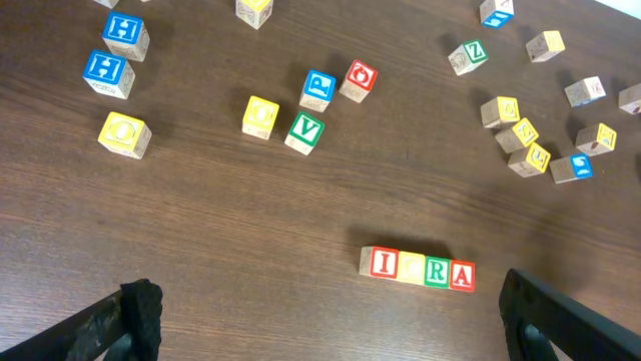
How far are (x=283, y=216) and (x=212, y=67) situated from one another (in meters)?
0.181

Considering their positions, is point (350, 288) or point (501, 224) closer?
point (350, 288)

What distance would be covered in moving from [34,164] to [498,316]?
1.678ft

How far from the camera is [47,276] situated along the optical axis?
0.922ft

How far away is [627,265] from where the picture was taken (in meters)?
0.446

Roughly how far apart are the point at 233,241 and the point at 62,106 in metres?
0.210

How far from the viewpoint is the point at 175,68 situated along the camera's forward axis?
1.136ft

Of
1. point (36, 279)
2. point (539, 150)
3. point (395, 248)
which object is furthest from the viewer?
point (539, 150)

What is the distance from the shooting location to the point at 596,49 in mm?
524

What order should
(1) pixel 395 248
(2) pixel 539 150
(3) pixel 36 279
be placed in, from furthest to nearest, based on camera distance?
(2) pixel 539 150 > (1) pixel 395 248 > (3) pixel 36 279

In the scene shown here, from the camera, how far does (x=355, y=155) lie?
37.8 cm

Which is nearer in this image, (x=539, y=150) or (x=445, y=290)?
(x=445, y=290)

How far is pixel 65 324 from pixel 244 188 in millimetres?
274

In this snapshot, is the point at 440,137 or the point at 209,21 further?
the point at 440,137

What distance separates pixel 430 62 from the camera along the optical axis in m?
0.434

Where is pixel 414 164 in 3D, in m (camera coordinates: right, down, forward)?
(0.113, -0.020, 0.395)

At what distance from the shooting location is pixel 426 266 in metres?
0.339

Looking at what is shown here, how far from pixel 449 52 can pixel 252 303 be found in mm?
404

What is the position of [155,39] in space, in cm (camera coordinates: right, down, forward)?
(-17.8, -15.2, 34.7)

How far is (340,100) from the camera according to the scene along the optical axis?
0.388 metres

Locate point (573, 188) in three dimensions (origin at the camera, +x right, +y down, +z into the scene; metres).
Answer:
(0.354, 0.009, 0.451)

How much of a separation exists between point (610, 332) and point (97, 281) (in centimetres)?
34.8

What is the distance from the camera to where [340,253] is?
0.350 m
